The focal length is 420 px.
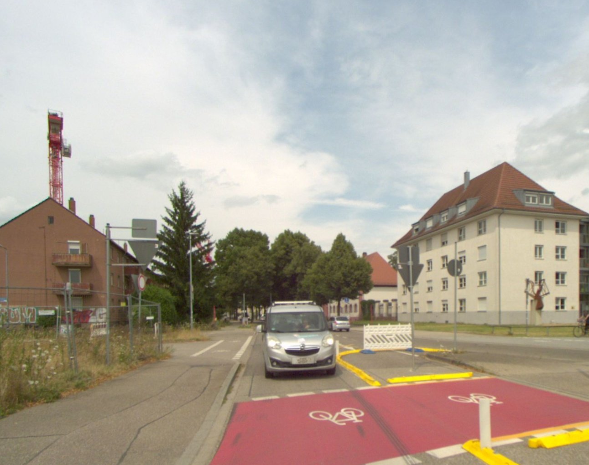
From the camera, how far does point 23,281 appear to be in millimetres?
42792

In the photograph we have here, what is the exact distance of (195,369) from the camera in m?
11.9

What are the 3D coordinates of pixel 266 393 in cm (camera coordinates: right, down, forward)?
(-59, 340, 848)

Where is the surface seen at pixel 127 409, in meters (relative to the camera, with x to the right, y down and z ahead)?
(-2.85, 3.05, 7.09)

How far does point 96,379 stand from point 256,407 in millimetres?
4261

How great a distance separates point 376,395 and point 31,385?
20.5 ft

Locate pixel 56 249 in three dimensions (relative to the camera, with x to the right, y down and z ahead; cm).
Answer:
(-2257, 210, 4389)

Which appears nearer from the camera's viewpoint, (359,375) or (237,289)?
(359,375)

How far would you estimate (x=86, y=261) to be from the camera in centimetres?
4312

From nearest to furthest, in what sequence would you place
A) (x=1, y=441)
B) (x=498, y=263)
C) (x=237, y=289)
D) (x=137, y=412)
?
(x=1, y=441)
(x=137, y=412)
(x=498, y=263)
(x=237, y=289)

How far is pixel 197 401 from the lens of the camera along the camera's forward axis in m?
7.60

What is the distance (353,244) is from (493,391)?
1726 inches

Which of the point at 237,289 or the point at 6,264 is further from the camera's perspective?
the point at 237,289

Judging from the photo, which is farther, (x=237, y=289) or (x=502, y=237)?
(x=237, y=289)

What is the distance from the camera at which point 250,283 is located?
65670mm

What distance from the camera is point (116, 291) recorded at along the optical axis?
157ft

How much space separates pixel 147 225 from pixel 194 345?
15.8m

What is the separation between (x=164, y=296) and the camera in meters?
48.7

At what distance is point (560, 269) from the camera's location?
134 feet

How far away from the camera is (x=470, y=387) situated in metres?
7.64

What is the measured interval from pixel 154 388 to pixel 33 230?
41211 millimetres

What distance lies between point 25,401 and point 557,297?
4643 centimetres

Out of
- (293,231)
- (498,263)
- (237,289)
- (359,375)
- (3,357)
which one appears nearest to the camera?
(3,357)
